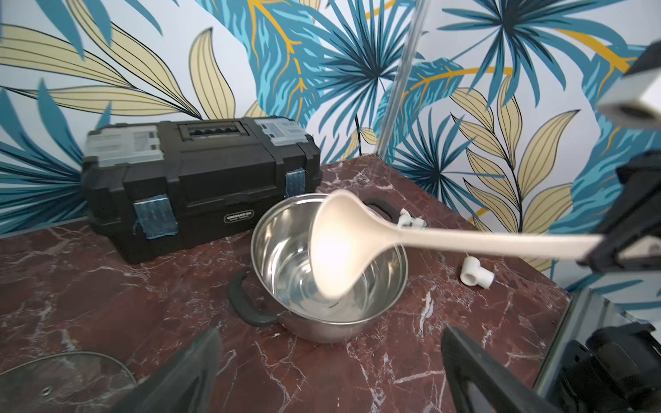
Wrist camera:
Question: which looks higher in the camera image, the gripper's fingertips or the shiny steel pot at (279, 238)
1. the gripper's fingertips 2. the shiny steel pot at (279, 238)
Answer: 2.

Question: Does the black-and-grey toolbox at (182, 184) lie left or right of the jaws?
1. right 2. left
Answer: 2.

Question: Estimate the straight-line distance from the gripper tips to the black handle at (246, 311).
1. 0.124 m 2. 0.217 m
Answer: 2.

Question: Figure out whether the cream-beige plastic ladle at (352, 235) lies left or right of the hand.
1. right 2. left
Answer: 1.

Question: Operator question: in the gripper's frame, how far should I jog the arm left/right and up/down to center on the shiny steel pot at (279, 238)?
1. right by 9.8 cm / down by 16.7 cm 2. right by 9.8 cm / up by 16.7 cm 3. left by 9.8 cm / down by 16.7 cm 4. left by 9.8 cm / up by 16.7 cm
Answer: 3.

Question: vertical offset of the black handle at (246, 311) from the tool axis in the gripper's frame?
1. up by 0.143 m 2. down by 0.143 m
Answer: 2.

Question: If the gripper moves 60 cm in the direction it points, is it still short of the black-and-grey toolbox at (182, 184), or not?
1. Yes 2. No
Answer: 2.

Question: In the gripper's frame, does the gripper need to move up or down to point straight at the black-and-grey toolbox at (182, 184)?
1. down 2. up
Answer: 1.

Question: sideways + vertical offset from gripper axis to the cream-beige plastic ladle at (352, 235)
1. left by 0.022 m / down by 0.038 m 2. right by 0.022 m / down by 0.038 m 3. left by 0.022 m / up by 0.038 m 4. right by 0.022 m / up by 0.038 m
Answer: 2.

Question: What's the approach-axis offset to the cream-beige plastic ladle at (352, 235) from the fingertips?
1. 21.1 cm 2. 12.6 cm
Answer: 2.

